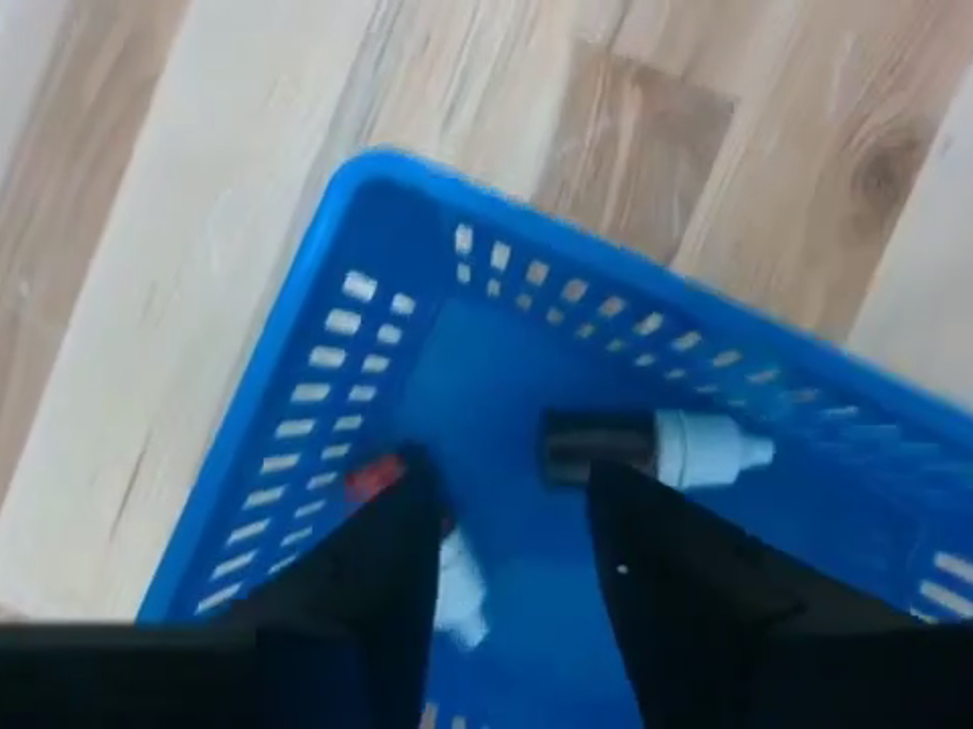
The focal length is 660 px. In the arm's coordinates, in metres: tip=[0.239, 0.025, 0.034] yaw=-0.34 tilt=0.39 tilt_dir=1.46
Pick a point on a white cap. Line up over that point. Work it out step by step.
White cap: at (698, 450)
Where the gripper would land: (524, 455)
Error right in the image ~ 0.037 m
Error up in the image ~ 0.004 m
Image right, in the arm's axes = (cos(yaw), sin(yaw)) = (cos(-0.34), sin(-0.34)) = (0.943, -0.333)
Image up, in the arm's axes = (-sin(yaw), cos(yaw)) = (0.333, 0.943)
Move = error right * image right + error up * image up = 0.037 * (0.943, -0.333) + 0.004 * (0.333, 0.943) = (0.036, -0.009) m
Goal = tip + move = (0.239, 0.025) + (0.036, -0.009) = (0.275, 0.016) m
Distance to move = sqrt(0.036**2 + (-0.009)**2) = 0.037 m
Lined up to begin with (within 0.02 m)? 0.037 >= 0.02, so no
